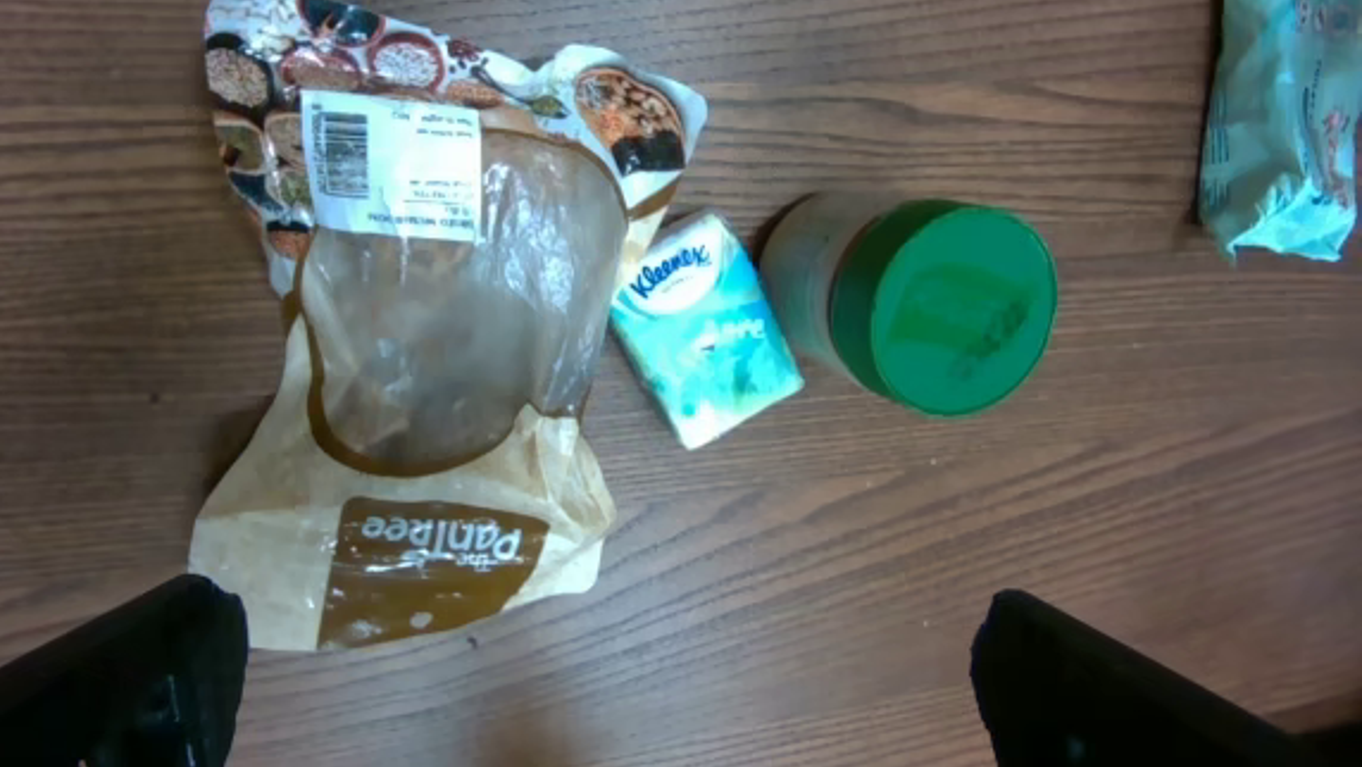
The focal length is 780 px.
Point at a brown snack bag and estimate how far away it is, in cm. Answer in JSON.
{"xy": [453, 177], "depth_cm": 22.1}
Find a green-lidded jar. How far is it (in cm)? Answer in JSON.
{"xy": [910, 289], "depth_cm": 23.0}
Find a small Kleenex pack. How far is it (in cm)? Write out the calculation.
Pixel: (691, 315)
Opposite edges: (655, 245), (748, 417)
Apparent size = sqrt((748 - 655)^2 + (417 - 245)^2) = 196 px
Physical size: about 7.2 cm
Distance = focal length * physical size / apparent size = 780 * 7.2 / 196 = 28.7 cm
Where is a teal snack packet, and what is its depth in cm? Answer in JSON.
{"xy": [1284, 101], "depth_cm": 31.3}
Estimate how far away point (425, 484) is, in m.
0.247
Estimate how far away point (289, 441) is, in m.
0.258
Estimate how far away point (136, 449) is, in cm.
27.0
